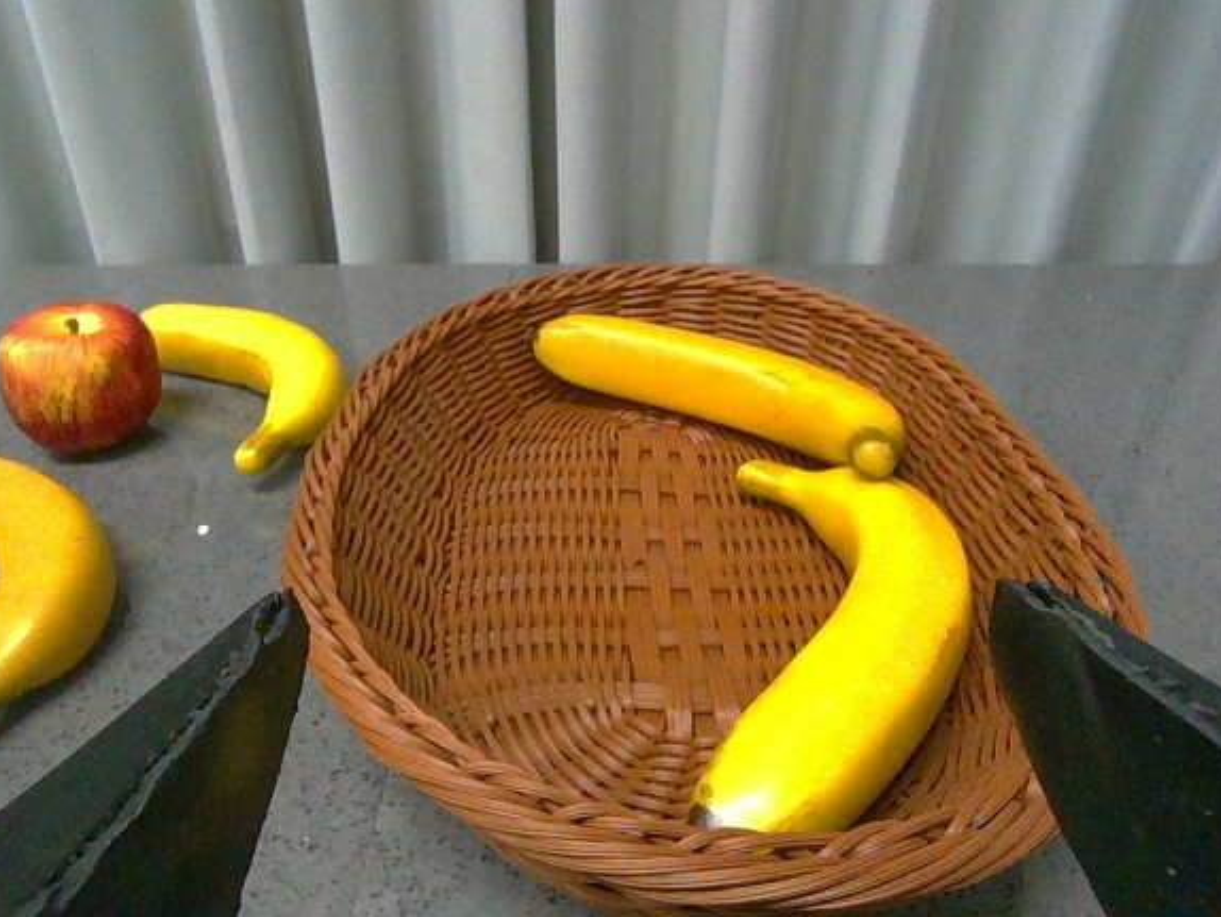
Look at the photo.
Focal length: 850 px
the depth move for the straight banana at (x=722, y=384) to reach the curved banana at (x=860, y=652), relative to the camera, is closer
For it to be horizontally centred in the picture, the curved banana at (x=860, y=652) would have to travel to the left.
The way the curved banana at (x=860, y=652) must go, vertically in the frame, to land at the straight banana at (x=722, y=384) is up.
